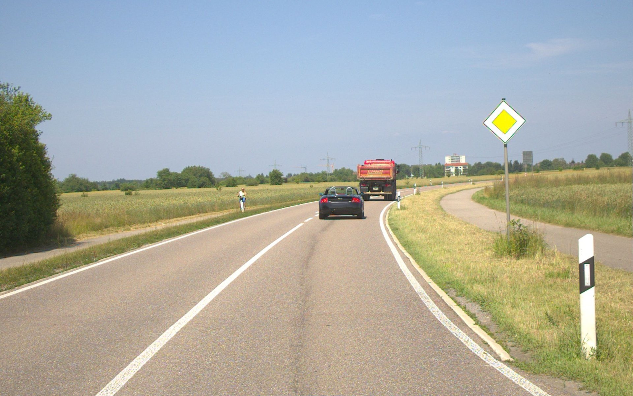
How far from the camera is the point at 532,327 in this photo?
457 inches

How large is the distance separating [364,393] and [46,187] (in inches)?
1209

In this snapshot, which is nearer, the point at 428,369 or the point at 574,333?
the point at 428,369

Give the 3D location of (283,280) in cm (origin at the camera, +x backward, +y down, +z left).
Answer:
(-1766, 134, 48)

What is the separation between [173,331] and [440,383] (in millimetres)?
3796

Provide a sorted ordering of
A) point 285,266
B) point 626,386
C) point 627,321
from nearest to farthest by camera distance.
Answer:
point 626,386 < point 627,321 < point 285,266

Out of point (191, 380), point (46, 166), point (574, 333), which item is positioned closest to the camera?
point (191, 380)

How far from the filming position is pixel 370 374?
9.04 meters

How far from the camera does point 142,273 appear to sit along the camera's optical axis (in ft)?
62.6

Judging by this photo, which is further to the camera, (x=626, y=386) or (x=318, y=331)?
(x=318, y=331)

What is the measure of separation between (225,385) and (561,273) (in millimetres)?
10226

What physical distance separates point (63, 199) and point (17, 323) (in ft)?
94.6

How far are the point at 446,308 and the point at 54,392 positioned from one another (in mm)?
6579

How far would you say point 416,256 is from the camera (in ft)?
76.3

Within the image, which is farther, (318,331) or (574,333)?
(318,331)

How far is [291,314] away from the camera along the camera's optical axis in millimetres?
13090

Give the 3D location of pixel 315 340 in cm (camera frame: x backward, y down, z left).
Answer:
(-1105, 142, -1)

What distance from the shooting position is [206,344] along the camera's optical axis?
423 inches

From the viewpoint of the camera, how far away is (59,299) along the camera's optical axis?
1490cm

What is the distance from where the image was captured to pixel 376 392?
8.31 meters

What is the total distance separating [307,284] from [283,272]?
2.23 metres

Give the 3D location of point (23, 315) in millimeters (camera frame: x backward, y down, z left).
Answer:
(-13215, 1407, 3402)

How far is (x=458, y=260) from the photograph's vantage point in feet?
66.8
